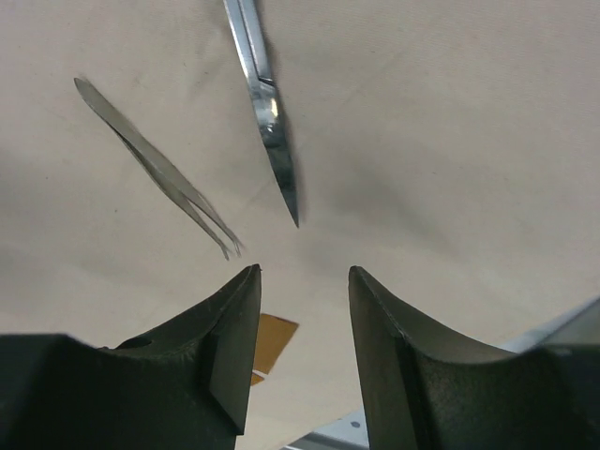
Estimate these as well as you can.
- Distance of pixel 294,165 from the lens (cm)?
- 15.6cm
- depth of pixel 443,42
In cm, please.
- 12.2cm
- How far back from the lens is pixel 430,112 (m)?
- 0.136m
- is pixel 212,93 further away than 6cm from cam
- yes
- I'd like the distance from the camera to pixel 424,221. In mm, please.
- 165mm
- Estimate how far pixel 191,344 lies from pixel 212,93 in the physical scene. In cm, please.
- 10.4cm
